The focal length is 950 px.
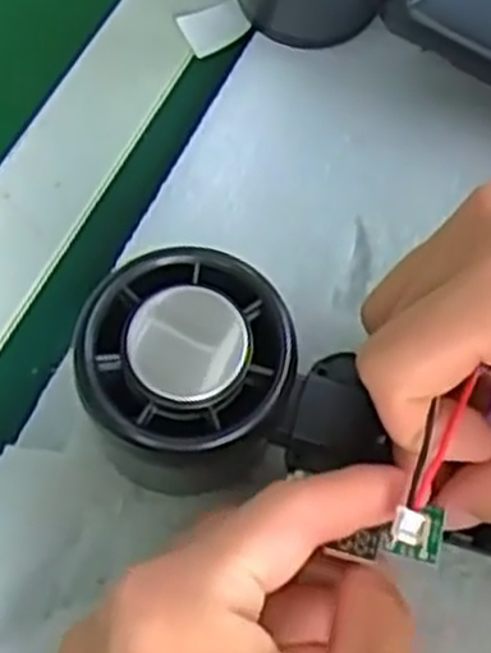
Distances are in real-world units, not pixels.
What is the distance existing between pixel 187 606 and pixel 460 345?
0.079 m

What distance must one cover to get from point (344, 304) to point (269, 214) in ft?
0.134

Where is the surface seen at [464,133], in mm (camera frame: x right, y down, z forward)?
(76, -67, 321)

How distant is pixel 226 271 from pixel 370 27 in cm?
13.6

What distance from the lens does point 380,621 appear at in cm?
20.8

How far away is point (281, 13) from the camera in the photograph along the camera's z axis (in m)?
0.327

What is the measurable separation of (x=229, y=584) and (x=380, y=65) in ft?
0.684

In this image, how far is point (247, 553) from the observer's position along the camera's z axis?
198 millimetres

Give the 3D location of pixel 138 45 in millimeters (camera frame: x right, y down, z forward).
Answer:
(-41, -107, 354)

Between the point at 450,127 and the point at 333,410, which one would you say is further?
the point at 450,127

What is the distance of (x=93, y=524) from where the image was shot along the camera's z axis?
283 mm

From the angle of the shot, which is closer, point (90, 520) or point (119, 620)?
point (119, 620)

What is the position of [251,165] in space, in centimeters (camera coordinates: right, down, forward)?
(0.2, -5.6, 32.8)

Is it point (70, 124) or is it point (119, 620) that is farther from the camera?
point (70, 124)

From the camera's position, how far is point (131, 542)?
0.281 meters

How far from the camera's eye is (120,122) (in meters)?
0.345

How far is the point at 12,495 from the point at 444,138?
7.12 inches

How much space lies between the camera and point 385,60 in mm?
334

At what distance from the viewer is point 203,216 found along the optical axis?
0.319m

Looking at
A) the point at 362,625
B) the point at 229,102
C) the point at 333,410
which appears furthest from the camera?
the point at 229,102

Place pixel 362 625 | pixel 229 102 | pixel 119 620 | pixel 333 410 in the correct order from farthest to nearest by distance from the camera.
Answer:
pixel 229 102
pixel 333 410
pixel 362 625
pixel 119 620

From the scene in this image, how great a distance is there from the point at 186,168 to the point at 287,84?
1.96 inches

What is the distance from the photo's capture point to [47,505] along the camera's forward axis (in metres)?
0.285
